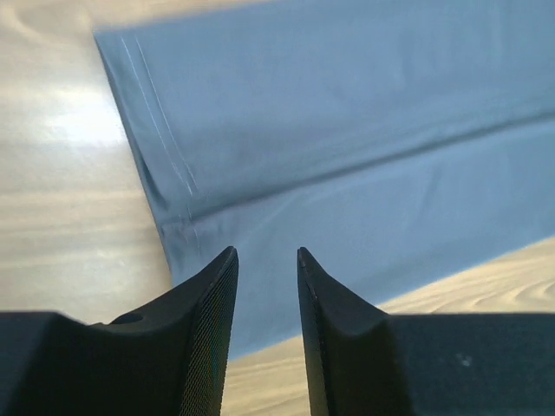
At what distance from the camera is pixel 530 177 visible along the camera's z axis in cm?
27.3

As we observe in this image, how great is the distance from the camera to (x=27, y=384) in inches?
1.25

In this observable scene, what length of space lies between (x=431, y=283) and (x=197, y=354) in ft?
0.782

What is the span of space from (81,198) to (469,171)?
267mm

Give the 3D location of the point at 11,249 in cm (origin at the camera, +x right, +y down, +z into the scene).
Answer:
(-15.0, 2.1, 18.8)

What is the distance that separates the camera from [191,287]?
0.321ft

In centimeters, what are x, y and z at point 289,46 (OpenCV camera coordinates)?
(0.6, -10.1, 20.6)

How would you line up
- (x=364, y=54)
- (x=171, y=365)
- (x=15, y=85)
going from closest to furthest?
1. (x=171, y=365)
2. (x=15, y=85)
3. (x=364, y=54)

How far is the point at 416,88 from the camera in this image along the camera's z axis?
234 millimetres

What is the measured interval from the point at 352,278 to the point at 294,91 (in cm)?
13.7

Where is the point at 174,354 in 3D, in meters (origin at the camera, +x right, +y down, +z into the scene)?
(-0.019, 0.026, 0.062)

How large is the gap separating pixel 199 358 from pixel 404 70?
22.4 centimetres

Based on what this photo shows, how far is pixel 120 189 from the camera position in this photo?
196mm

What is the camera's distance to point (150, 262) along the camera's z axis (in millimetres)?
209

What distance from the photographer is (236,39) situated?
0.197 metres

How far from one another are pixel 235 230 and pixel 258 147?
55mm

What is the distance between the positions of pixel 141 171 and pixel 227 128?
0.185ft

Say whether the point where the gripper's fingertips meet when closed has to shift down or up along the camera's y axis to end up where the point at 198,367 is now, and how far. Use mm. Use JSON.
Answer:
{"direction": "down", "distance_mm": 18}

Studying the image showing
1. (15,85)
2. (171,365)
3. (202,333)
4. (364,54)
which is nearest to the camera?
(171,365)

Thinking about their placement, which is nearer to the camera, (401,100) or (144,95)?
(144,95)

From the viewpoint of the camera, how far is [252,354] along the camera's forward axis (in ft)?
0.789

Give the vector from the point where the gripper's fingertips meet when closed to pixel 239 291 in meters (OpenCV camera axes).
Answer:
(-0.021, 0.035, 0.079)

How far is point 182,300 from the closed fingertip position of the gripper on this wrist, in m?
0.064

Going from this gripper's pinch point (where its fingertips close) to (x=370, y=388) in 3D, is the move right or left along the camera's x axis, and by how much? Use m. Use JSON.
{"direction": "right", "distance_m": 0.018}

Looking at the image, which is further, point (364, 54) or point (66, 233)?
point (364, 54)

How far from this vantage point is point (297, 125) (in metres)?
0.217
